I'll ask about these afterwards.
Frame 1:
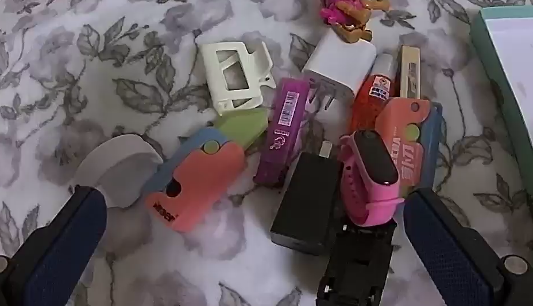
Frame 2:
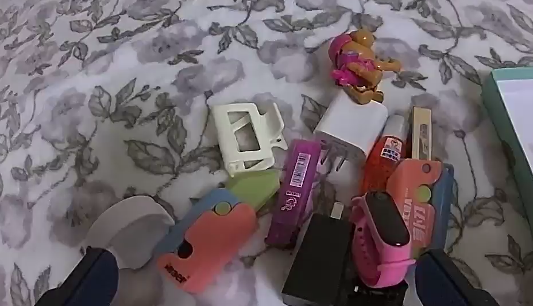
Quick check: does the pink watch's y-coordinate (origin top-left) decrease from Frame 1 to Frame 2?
no
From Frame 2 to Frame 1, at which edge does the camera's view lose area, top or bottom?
top
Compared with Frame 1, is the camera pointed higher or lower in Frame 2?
higher
